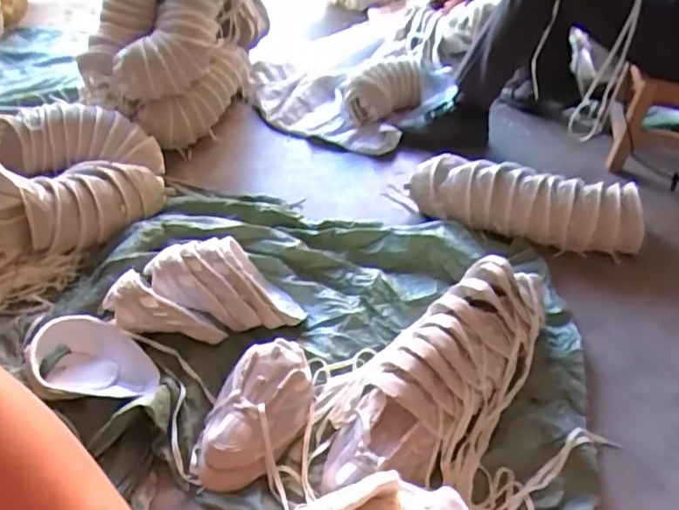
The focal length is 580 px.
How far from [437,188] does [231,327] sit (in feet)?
1.808

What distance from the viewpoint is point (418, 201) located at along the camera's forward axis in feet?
4.353

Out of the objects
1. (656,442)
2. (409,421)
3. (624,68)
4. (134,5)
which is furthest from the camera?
(624,68)

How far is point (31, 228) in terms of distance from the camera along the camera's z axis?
1.068 m

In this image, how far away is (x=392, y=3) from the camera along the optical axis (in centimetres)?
189.6

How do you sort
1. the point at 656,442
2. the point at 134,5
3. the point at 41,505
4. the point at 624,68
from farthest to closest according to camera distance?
the point at 624,68, the point at 134,5, the point at 656,442, the point at 41,505

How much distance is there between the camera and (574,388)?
103.6 cm

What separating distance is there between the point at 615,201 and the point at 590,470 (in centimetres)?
58.4

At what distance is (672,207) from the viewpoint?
141.2cm

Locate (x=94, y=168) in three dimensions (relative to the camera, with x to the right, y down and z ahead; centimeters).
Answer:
(-49.2, -17.3, 112.9)

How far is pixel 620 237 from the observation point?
1.268 metres

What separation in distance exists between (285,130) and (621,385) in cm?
97.5

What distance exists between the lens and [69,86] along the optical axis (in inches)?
54.46

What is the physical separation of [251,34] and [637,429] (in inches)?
45.75

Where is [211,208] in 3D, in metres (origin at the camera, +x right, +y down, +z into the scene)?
(-0.276, -0.099, 1.227)

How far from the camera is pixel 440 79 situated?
1.620m

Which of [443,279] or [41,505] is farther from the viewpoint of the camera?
[443,279]

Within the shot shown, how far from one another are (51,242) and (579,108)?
52.14 inches

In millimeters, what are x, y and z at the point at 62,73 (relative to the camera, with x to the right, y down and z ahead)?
(-685, -449, 1388)

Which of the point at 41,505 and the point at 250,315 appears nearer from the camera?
the point at 41,505

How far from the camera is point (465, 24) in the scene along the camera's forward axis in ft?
5.312

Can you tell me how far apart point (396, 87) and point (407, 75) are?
4.5 centimetres

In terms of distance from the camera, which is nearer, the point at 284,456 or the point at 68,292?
the point at 284,456
